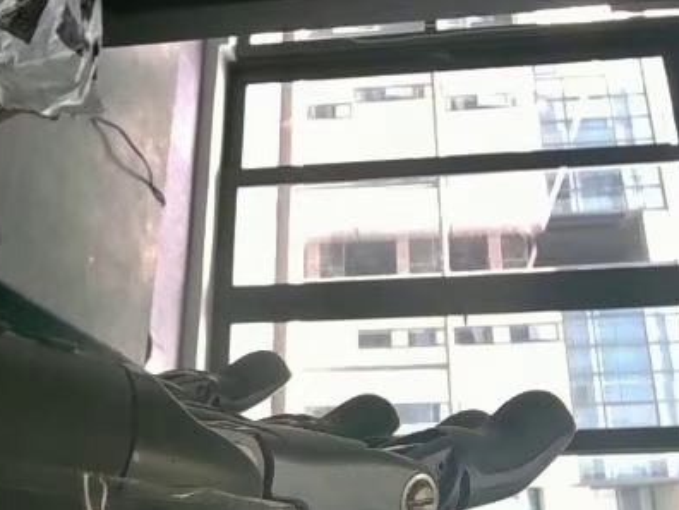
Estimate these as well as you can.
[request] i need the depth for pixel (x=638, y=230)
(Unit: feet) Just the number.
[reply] 9.4
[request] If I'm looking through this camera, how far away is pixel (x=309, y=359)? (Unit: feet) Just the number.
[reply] 9.9
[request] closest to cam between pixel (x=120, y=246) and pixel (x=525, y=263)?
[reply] pixel (x=120, y=246)
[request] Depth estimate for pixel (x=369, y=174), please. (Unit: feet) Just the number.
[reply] 10.4
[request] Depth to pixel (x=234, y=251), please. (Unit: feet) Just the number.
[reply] 10.5
